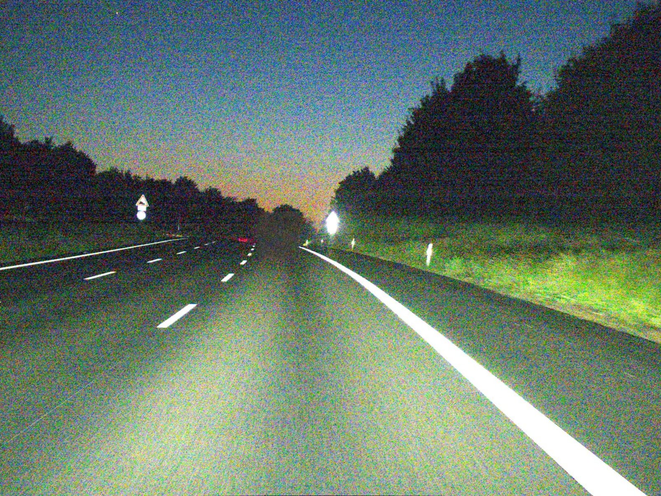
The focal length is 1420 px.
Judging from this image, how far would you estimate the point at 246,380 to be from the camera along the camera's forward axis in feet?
45.6

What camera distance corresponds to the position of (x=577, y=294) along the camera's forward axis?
92.6 ft

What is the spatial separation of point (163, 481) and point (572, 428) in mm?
3686

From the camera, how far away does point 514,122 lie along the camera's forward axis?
7294 cm

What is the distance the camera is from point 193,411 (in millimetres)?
11546

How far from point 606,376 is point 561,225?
33931 mm

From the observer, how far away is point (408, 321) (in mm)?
22917

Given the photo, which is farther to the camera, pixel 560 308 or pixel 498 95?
pixel 498 95

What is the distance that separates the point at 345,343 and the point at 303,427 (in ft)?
25.4

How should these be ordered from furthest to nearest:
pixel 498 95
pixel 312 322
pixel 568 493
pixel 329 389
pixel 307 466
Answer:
pixel 498 95 → pixel 312 322 → pixel 329 389 → pixel 307 466 → pixel 568 493

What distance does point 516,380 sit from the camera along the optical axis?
46.6 ft

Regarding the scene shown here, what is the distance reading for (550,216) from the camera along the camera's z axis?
5100cm

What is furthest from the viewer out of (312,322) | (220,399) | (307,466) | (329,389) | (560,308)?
(560,308)

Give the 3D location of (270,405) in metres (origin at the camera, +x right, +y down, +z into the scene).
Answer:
(-0.51, 1.33, 12.03)

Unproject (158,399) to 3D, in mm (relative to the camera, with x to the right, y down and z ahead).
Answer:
(-1517, 1325, 12438)

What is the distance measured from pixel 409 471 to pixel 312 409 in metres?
3.00

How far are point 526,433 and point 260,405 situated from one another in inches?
98.3

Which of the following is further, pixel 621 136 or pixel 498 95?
pixel 498 95

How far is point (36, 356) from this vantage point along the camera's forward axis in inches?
637

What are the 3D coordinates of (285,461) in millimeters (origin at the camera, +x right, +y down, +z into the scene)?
(-291, 1378, 9193)

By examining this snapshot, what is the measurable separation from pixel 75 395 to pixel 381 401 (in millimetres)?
2746

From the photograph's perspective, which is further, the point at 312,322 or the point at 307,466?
the point at 312,322

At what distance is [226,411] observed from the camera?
1165cm
